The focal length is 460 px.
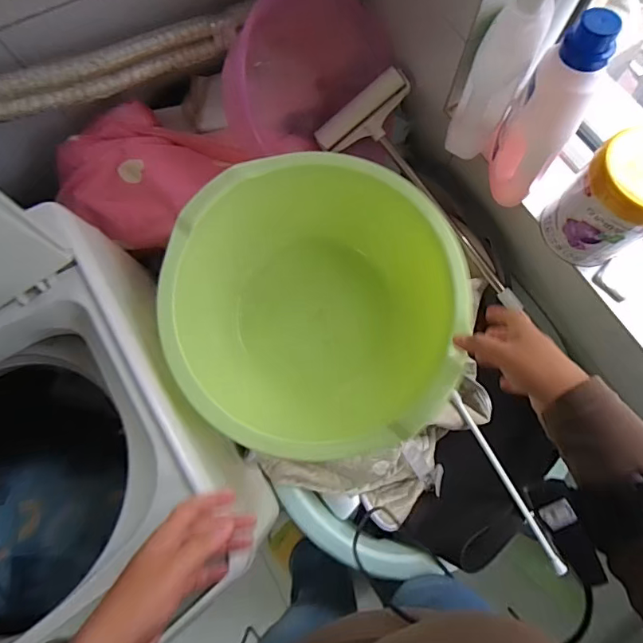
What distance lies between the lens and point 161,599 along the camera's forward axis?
0.387 metres

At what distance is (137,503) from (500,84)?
68.1 centimetres

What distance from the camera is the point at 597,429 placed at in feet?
1.209

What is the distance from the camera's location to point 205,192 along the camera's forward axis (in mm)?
571

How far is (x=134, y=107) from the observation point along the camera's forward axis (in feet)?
2.528

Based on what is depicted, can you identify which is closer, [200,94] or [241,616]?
[200,94]

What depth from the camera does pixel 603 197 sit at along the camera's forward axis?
0.547 meters

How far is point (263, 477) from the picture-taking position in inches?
32.00

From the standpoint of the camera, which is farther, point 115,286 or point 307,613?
point 307,613

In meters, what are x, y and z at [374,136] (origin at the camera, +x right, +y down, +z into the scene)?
(0.102, -0.354, 0.818)

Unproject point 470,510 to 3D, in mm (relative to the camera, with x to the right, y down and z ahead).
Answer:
(258, 307, 850)

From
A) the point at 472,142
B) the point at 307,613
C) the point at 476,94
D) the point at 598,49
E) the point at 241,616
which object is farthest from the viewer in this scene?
the point at 241,616

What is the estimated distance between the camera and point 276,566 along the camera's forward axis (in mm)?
1302

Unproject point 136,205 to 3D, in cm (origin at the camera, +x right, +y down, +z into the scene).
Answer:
(-30.3, -20.0, 75.8)

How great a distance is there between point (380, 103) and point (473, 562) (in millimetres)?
766

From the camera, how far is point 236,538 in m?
0.482

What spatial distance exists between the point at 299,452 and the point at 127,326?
9.81 inches

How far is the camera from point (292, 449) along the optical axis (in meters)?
0.546

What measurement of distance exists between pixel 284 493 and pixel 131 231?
504 mm

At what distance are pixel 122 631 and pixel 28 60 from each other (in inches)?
30.26

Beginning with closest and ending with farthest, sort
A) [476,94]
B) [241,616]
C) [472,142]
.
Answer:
[476,94] → [472,142] → [241,616]

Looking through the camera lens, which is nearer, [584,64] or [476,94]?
[584,64]

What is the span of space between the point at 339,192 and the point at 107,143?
1.355 ft
